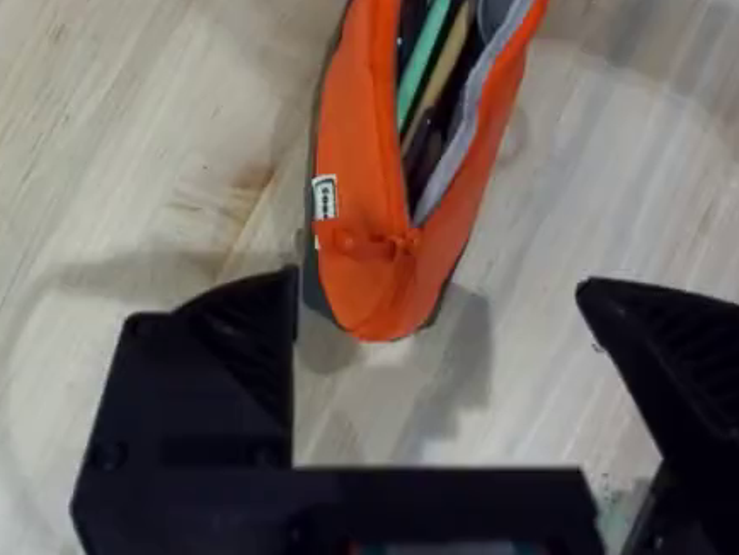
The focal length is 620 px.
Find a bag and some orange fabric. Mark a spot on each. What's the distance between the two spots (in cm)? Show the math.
Bag: pixel (397, 186), depth ≈ 27.2 cm
Orange fabric: pixel (385, 259), depth ≈ 28.1 cm
Gap across the image ≈ 3.2 cm
Depth gap = 28.1 - 27.2 = 0.9 cm
Straight-line distance = √(gap across the image² + depth gap²) = √(3.2² + 0.9²) = 3.3 cm
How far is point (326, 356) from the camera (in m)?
0.357
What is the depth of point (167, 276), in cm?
35.0
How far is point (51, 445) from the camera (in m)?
0.335
